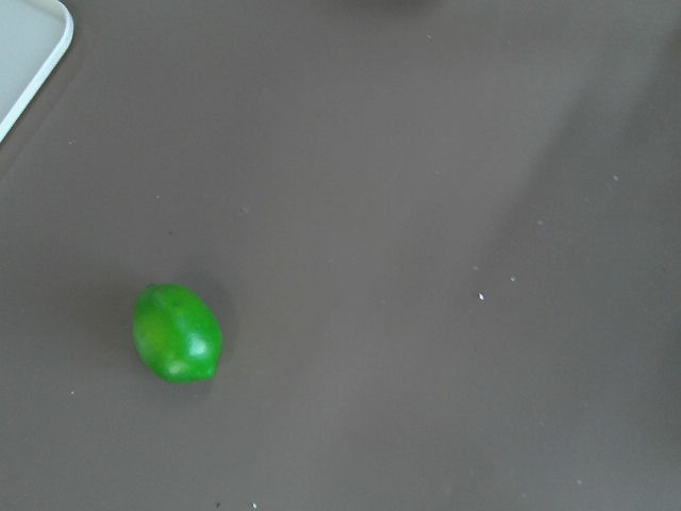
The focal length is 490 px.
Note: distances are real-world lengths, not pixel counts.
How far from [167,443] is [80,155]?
0.799ft

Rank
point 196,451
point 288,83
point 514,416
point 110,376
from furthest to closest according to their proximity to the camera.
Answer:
point 288,83
point 110,376
point 196,451
point 514,416

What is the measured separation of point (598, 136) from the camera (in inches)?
13.10

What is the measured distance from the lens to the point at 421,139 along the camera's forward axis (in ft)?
1.168

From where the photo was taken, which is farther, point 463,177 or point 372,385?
point 463,177

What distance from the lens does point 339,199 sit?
0.356 metres

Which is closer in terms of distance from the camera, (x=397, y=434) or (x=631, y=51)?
(x=397, y=434)

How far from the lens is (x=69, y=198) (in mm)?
400

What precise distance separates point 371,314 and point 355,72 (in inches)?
7.35

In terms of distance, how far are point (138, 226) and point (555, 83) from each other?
0.326m

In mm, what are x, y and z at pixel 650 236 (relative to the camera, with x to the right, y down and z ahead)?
(196, -11, 312)

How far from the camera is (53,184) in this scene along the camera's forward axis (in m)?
0.406

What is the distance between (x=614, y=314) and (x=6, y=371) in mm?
432

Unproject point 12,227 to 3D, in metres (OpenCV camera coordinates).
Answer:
(-0.271, -0.022, 0.404)

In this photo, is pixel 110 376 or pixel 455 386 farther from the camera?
pixel 110 376

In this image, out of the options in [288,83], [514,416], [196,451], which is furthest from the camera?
[288,83]

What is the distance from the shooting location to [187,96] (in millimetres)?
403

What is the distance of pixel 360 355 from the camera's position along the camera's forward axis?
1.073ft

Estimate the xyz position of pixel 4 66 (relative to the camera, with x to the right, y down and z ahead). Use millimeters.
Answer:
(-308, -171, 447)

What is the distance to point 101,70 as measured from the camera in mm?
426

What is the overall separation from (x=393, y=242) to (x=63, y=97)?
318 millimetres

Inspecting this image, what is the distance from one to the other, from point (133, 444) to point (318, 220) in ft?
0.663

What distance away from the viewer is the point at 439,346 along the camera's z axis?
1.047ft
